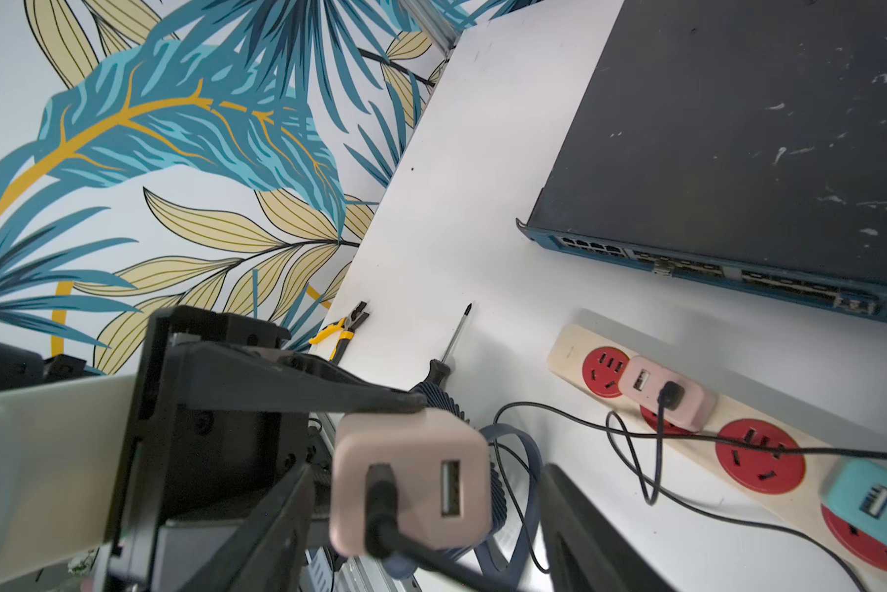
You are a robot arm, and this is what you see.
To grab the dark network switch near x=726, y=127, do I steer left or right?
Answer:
right
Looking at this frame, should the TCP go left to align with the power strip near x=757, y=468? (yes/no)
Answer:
no
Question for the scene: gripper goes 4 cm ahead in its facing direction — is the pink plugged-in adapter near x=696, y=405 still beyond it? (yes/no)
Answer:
yes
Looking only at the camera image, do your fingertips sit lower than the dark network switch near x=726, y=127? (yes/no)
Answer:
yes
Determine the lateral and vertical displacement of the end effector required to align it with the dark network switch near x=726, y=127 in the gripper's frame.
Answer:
22.3 cm to the right, 7.9 cm up
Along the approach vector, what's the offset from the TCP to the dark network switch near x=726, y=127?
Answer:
about 20.9 cm
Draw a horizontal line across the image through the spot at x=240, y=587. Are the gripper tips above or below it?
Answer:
above
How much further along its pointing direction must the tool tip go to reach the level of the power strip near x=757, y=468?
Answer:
about 6.8 cm
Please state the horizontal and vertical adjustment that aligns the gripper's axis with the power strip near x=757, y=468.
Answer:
19.2 cm to the right, 8.3 cm down
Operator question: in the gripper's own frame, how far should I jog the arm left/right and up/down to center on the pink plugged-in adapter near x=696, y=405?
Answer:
15.0 cm to the right, 4.6 cm down
